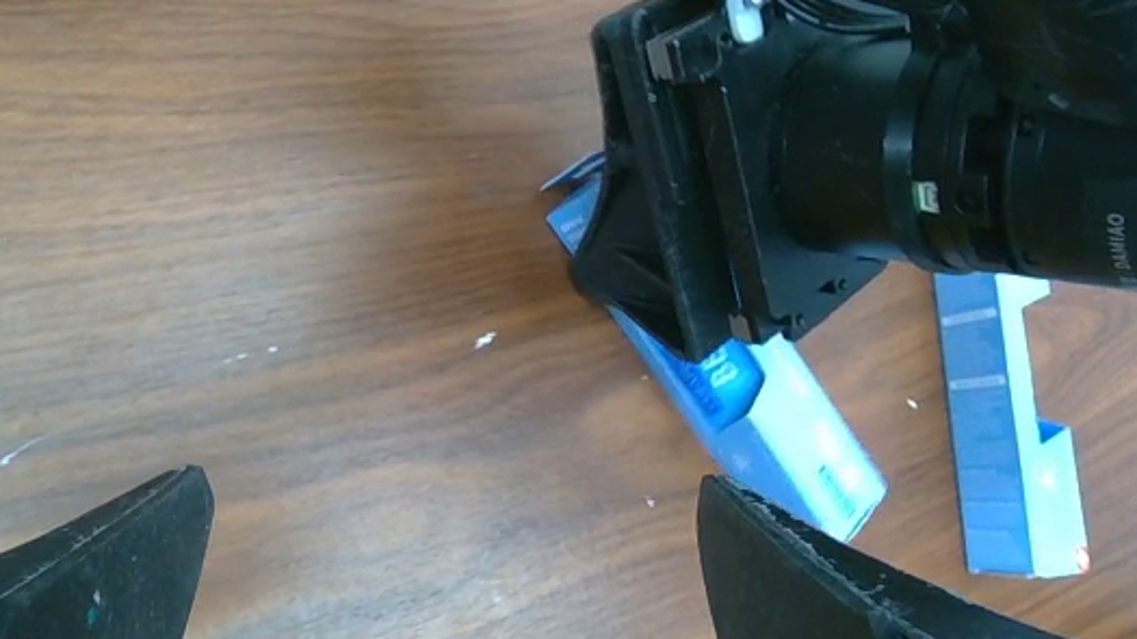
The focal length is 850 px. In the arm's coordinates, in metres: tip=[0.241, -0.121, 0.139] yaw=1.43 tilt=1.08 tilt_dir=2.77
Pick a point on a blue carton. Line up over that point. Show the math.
Blue carton: pixel (754, 403)
Where the gripper would land: (302, 501)
Gap right in the picture ≈ 0.151 m
Gap up in the picture ≈ 0.035 m
Picture right, in the arm's axes = (cos(yaw), sin(yaw)) = (cos(1.43), sin(1.43)) = (0.140, 0.990)
Picture up, in the arm's axes = (-sin(yaw), cos(yaw)) = (-0.990, 0.140)
Move = gap right × picture right + gap up × picture up = 0.151 × (0.140, 0.990) + 0.035 × (-0.990, 0.140) = (-0.014, 0.154) m
Target = tip + move = (0.241, -0.121) + (-0.014, 0.154) = (0.227, 0.033) m
Distance to move = √((-0.014)² + 0.154²) = 0.155 m
Lined up already (within 0.02 m)? 0.155 ≥ 0.02, so no
